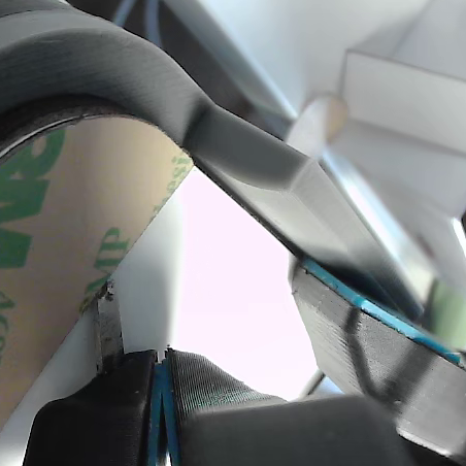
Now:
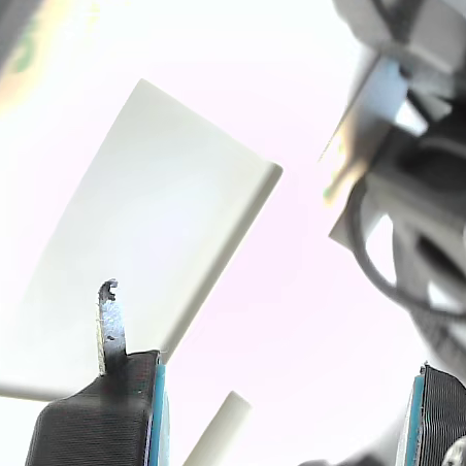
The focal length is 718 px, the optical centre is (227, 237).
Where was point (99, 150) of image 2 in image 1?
out of view
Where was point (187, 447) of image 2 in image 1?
out of view
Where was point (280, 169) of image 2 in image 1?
out of view
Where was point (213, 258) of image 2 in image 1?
out of view
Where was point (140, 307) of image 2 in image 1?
out of view
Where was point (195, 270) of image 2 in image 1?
out of view
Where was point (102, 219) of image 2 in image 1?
out of view
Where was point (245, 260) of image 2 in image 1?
out of view
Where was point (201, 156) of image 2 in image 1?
out of view
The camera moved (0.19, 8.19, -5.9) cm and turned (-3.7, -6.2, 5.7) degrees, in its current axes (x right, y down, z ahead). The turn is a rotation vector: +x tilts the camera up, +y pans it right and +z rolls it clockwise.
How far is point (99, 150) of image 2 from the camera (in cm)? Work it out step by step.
Match in image 1: out of view, so can't triangulate
Estimated depth ≈ 18.5 cm
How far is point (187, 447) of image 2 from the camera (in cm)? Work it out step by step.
Match in image 1: out of view, so can't triangulate
Estimated depth ≈ 29.0 cm
